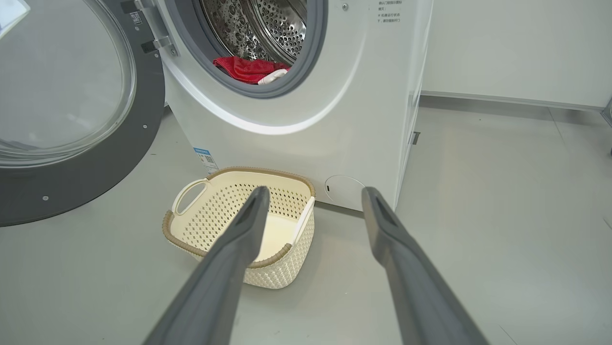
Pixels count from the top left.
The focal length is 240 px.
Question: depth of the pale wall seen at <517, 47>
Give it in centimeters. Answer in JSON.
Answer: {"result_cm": 70.7}

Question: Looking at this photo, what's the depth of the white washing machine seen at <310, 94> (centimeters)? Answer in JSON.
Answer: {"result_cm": 45.7}

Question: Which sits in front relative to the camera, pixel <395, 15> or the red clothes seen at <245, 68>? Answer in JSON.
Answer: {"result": "pixel <395, 15>"}

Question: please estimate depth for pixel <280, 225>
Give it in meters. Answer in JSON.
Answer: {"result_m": 0.602}

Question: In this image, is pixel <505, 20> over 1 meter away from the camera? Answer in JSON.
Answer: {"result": false}

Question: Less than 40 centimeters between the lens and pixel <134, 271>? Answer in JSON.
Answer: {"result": false}

